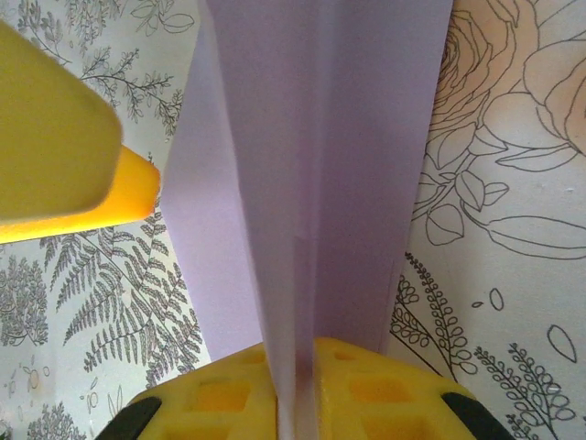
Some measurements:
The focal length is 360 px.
[request] Is the pale lavender paper @ x=311, y=183 less than 7 centimetres away from the gripper tips or not?
[reply] Yes.
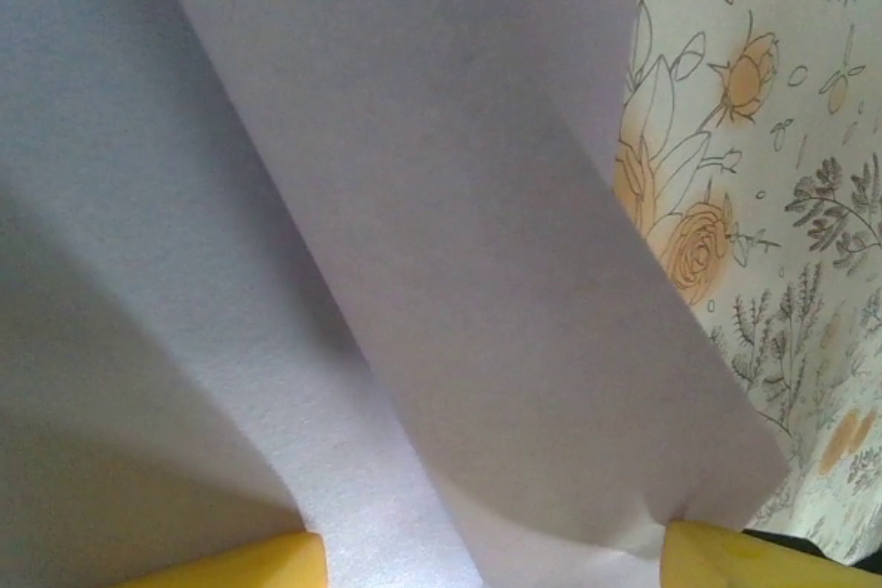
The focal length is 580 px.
[request] Is the paper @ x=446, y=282 less than 3 centimetres away from the gripper tips or not?
[reply] No.
